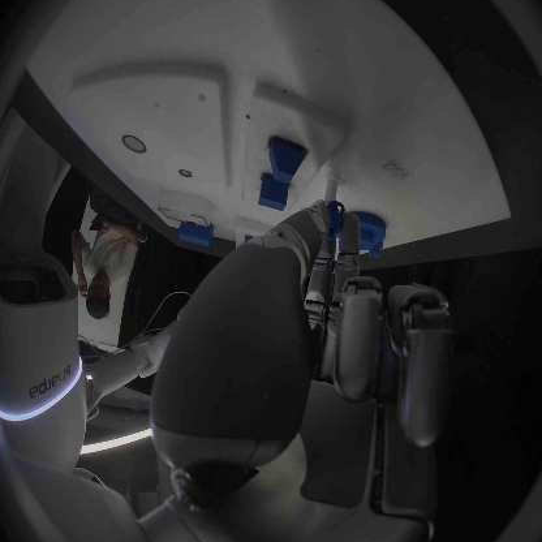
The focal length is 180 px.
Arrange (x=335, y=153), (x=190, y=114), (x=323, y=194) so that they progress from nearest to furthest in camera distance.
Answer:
(x=190, y=114), (x=335, y=153), (x=323, y=194)

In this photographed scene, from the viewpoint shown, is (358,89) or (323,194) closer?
(358,89)

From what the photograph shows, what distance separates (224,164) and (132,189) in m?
0.20

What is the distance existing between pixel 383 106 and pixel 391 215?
0.367 feet

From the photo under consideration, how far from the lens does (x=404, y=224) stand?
6.21 inches

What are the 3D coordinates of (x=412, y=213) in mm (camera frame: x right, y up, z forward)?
(135, 46, 133)

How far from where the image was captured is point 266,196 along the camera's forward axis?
5.18 inches

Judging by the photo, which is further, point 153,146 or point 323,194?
point 323,194

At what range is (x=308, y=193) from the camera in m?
0.16

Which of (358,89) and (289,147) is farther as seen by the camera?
(289,147)

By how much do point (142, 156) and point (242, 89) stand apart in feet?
0.37

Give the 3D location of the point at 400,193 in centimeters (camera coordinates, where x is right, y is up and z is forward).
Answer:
(10.7, 5.3, 11.7)

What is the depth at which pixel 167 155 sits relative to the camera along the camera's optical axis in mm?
123

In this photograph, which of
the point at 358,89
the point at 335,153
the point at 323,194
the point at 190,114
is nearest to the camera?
the point at 358,89

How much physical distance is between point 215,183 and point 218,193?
0.131 ft

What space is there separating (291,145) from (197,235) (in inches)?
10.08

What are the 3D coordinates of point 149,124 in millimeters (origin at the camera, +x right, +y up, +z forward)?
(-85, 80, 90)

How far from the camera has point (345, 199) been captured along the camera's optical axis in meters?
0.15

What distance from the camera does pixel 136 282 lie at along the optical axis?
143.3 cm

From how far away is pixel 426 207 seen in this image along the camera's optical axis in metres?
0.12

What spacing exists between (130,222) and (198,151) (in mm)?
1455

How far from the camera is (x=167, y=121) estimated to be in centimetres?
8.8

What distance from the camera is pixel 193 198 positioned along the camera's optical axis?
214 mm
